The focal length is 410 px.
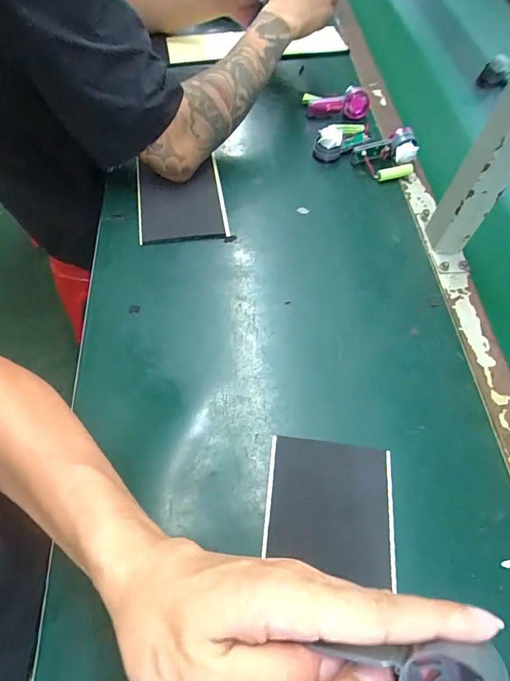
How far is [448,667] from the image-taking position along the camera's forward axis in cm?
18.1

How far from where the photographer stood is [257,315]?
448 millimetres

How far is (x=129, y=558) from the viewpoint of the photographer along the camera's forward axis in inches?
8.14

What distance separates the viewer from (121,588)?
197 mm

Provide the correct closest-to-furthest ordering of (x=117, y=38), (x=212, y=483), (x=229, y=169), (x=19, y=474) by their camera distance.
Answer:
1. (x=19, y=474)
2. (x=212, y=483)
3. (x=117, y=38)
4. (x=229, y=169)

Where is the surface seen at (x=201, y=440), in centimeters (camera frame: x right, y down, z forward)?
(-4.9, 9.2, 37.1)

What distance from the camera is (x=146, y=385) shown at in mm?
402

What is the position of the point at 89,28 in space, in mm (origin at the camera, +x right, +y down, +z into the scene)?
(-170, -320, 418)

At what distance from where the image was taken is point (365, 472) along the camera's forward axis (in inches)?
14.01

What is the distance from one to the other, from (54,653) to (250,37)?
0.671 m

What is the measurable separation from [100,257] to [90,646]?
0.381 metres

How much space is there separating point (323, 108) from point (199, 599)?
0.653 m

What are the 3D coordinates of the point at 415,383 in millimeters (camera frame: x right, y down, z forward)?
(164, 44, 416)

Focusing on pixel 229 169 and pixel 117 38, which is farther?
pixel 229 169

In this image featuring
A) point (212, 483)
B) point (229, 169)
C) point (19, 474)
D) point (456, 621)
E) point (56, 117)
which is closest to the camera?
point (456, 621)

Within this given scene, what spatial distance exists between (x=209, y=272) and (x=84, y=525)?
1.015 feet

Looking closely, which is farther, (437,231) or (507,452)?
(437,231)

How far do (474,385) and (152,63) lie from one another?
1.641 feet

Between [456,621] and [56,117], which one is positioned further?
[56,117]

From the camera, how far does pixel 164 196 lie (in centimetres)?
52.4

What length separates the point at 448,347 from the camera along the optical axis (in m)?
0.438

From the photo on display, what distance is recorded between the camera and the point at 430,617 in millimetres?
168

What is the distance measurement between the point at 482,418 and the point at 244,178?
0.423 m
